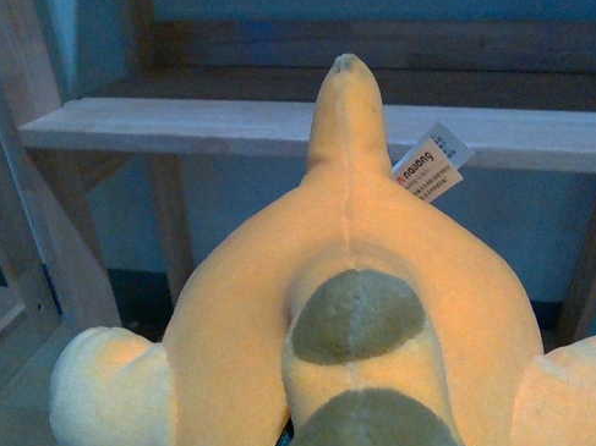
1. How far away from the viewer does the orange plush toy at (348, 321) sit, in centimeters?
7.2
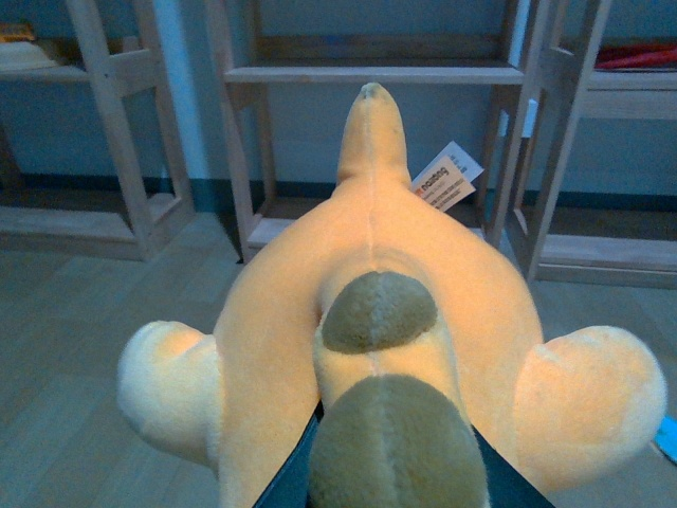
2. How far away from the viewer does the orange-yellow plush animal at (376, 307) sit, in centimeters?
7.3
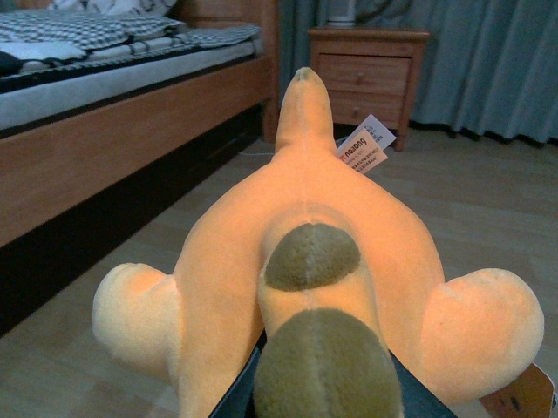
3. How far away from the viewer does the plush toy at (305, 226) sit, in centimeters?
7.6
